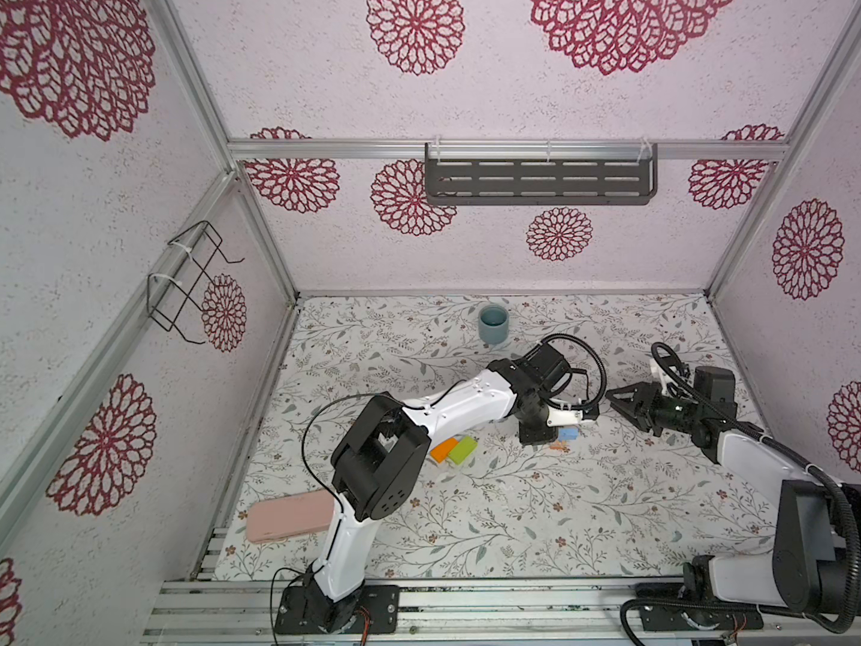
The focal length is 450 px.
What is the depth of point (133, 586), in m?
0.721
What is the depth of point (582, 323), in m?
1.178
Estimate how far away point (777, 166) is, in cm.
97.0
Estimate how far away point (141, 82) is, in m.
0.730
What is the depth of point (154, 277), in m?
0.739
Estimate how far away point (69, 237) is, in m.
0.600
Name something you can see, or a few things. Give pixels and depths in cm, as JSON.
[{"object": "green rectangular block", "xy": [465, 446], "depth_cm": 95.3}, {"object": "black wire rack", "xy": [171, 293], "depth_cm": 76.3}, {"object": "teal cup", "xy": [494, 325], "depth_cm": 109.2}]
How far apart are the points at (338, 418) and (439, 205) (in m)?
0.554
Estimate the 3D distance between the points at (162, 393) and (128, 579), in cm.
29.7
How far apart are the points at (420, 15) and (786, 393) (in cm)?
107.1
